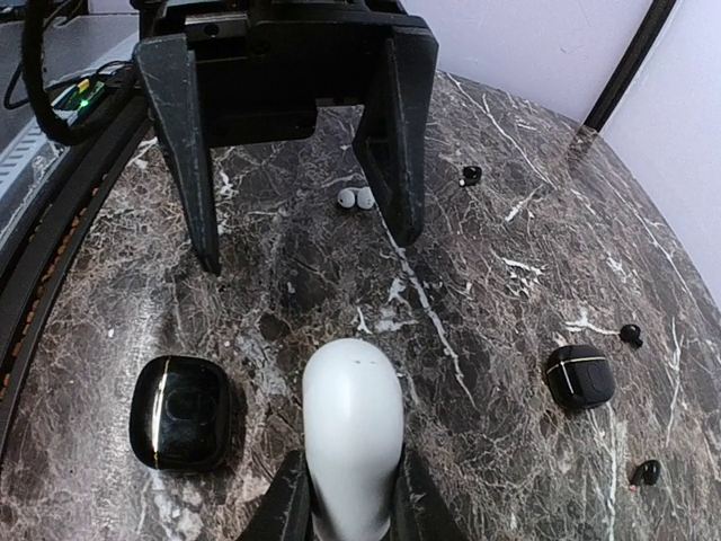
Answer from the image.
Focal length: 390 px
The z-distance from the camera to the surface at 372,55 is 14 cm.
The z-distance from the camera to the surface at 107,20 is 44 cm.
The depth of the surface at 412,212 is 12 cm.
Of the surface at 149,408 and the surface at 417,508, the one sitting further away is the surface at 149,408.
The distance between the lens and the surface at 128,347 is 17 cm.
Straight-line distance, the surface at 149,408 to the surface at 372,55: 17 cm.
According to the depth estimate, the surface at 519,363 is 23 cm from the camera.
